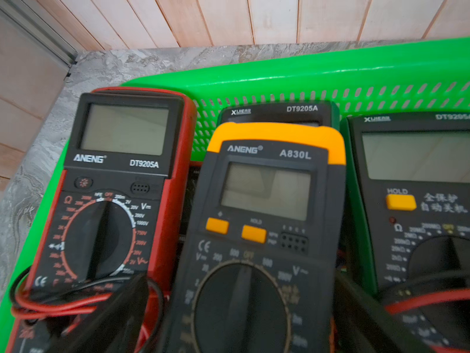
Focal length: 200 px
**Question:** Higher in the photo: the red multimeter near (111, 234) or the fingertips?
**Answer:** the red multimeter near (111, 234)

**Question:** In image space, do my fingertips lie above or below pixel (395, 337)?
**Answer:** above

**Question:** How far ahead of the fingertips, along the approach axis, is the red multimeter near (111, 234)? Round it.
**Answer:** 3 cm

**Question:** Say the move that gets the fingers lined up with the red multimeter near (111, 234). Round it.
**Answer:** left: 8 cm / up: 0 cm

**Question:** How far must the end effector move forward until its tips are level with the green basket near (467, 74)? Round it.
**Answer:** 7 cm

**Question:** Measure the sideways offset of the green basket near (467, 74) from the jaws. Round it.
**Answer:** right: 13 cm

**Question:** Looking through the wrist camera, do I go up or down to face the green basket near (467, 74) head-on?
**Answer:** up

